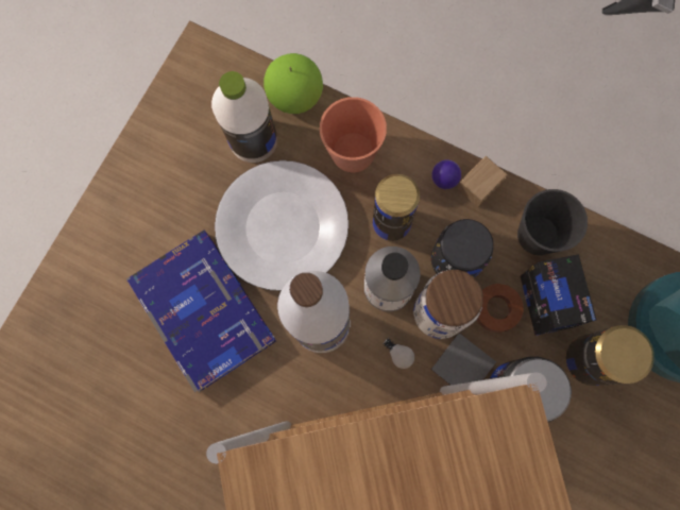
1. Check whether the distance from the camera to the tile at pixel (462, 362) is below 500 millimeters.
no
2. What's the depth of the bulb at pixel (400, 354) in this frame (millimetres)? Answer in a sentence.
The bulb at pixel (400, 354) has a depth from the camera of 878 millimeters.
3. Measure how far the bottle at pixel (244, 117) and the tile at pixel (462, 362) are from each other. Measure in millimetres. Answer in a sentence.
A straight line from the bottle at pixel (244, 117) to the tile at pixel (462, 362) would be 417 millimeters long.
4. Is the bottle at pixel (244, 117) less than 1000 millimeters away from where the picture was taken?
yes
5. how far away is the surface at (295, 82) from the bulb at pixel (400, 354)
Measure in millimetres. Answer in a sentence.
The 3D distance between the bulb at pixel (400, 354) and the surface at (295, 82) comes to 382 millimeters.
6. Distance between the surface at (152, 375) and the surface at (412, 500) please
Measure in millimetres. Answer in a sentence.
A straight line from the surface at (152, 375) to the surface at (412, 500) would be 560 millimeters long.
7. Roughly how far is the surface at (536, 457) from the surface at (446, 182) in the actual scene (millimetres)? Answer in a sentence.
distance from the surface at (536, 457) to the surface at (446, 182) is roughly 536 millimeters
